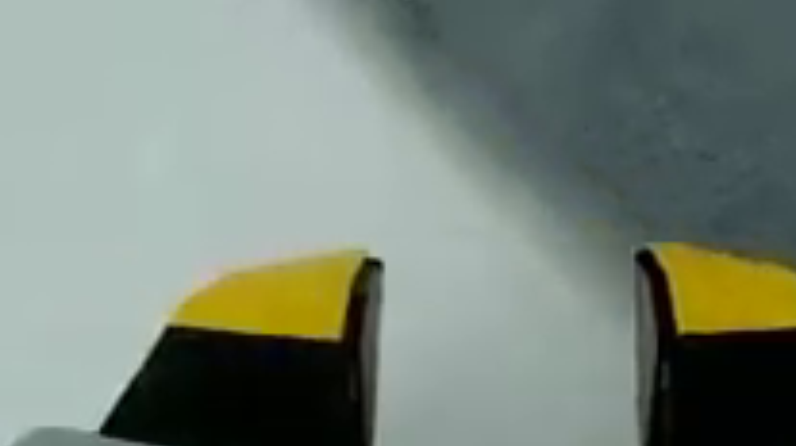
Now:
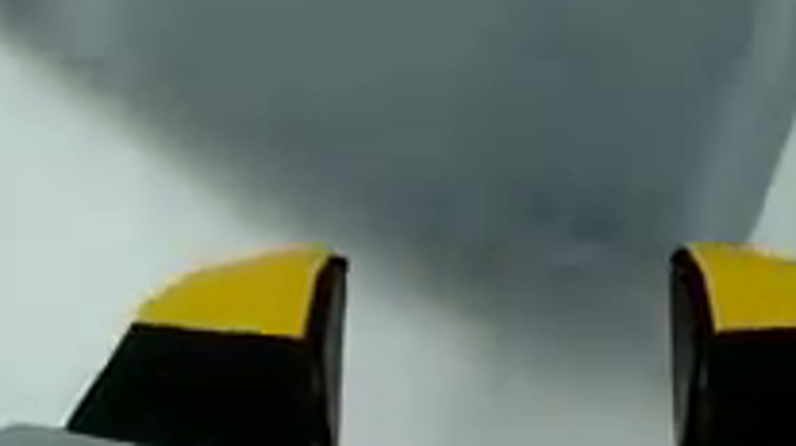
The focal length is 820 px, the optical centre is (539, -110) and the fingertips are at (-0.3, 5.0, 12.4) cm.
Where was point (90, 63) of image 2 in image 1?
[506, 90]
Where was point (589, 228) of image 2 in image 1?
out of view
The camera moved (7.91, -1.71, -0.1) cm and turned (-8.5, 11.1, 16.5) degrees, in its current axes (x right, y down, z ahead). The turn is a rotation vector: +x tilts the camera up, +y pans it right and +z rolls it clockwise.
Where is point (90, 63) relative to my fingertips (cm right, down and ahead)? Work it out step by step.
Same point in image 1: (506, 90)
Lens distortion: too large to triangulate
Depth by eye ≈ 17.4 cm
Right of the camera ≈ -10.9 cm
Down from the camera ≈ 4.2 cm
Offset = (right, down, depth) − fingertips = (-10.9, 4.2, 17.4) − (-0.3, 5.0, 12.4) = (-10.6, -0.8, 5.0) cm
Between the fingers? no
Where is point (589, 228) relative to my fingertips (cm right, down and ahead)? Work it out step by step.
Same point in image 1: out of view, so can't triangulate
Depth by eye ≈ 15.9 cm
Right of the camera ≈ 1.0 cm
Down from the camera ≈ 7.0 cm
Offset = (right, down, depth) − fingertips = (1.0, 7.0, 15.9) − (-0.3, 5.0, 12.4) = (1.3, 2.0, 3.5) cm
Between the fingers? no
